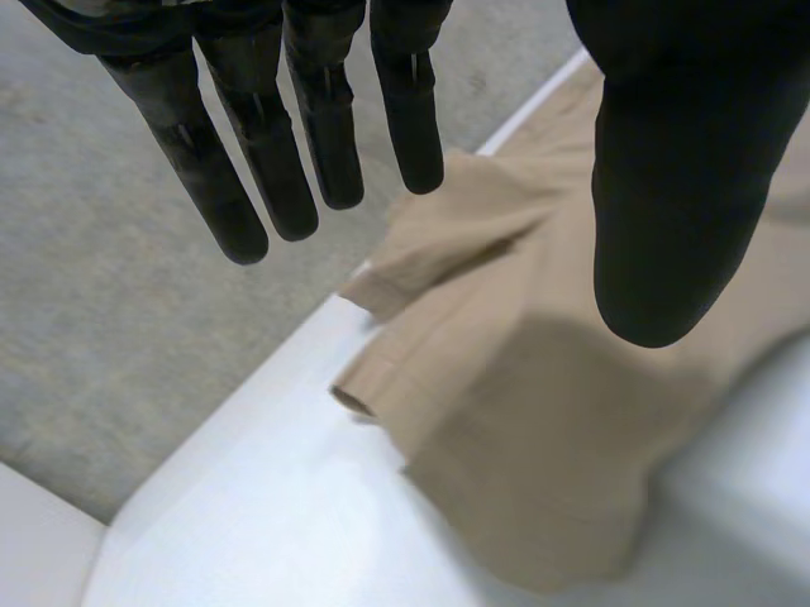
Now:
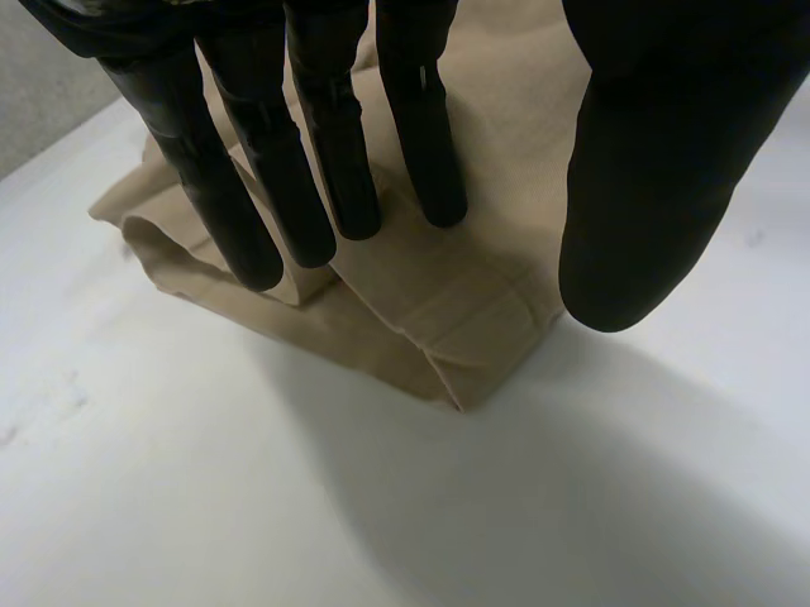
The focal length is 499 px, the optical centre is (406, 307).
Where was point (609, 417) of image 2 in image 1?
out of view
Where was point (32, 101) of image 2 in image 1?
[283, 293]
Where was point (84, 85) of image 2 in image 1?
[323, 269]
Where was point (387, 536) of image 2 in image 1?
out of view
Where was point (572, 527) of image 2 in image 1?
out of view
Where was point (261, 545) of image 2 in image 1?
out of view
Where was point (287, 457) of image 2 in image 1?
out of view
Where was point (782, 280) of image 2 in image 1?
out of view
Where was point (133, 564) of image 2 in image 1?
out of view
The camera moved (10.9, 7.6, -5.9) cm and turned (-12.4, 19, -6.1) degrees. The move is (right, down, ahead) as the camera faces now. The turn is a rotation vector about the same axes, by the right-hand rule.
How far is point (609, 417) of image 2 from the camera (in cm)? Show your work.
Match in image 1: out of view, so can't triangulate
Depth ~ 13.6 cm
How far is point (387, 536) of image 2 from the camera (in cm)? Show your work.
Match in image 1: out of view, so can't triangulate
Depth ~ 13.1 cm
